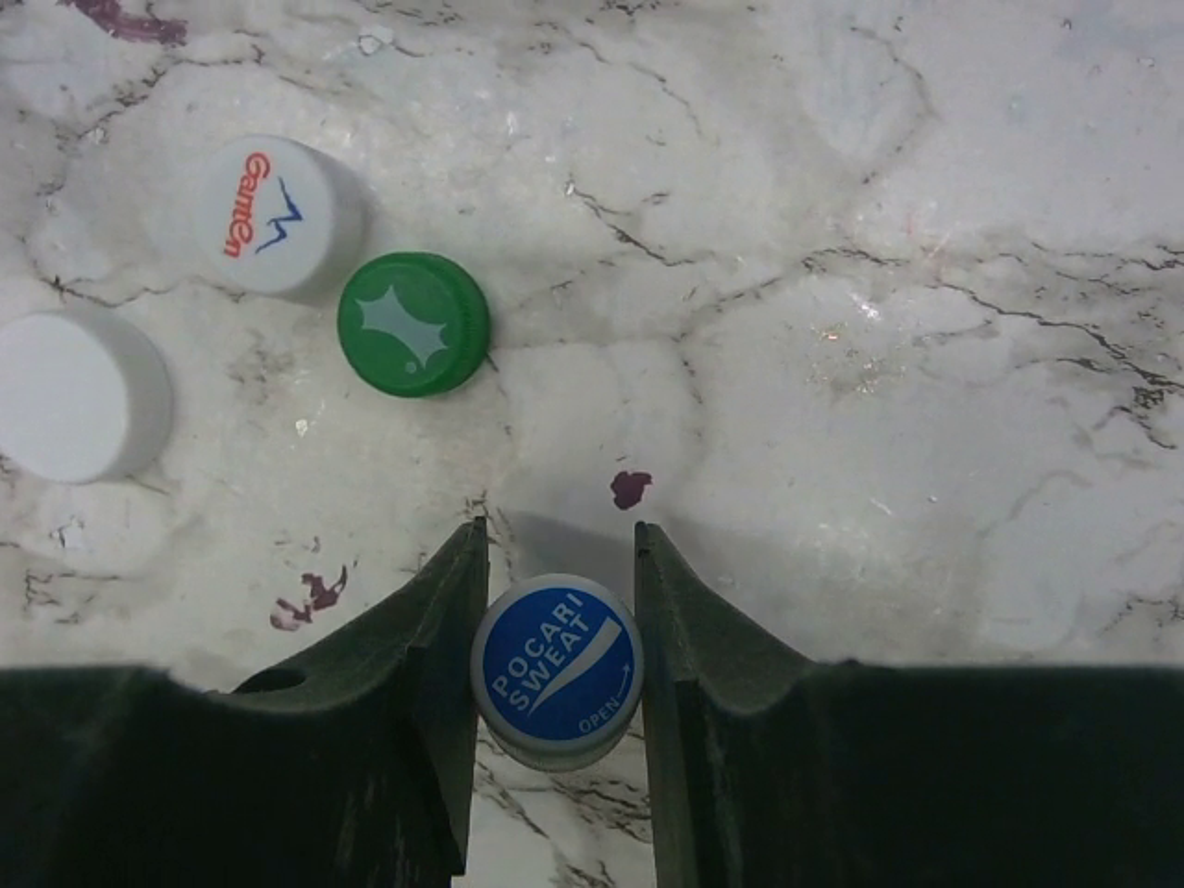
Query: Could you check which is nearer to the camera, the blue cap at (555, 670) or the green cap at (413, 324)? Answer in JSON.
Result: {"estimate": "blue cap"}
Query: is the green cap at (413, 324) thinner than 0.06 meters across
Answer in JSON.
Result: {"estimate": true}
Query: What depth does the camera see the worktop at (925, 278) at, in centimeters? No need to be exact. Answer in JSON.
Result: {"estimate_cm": 14}
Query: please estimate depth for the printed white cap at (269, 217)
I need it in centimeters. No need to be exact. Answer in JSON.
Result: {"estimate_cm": 14}
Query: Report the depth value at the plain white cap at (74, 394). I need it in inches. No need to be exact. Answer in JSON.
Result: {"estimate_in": 6}
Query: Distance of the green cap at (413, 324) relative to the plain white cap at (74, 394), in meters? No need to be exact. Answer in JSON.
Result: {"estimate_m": 0.08}
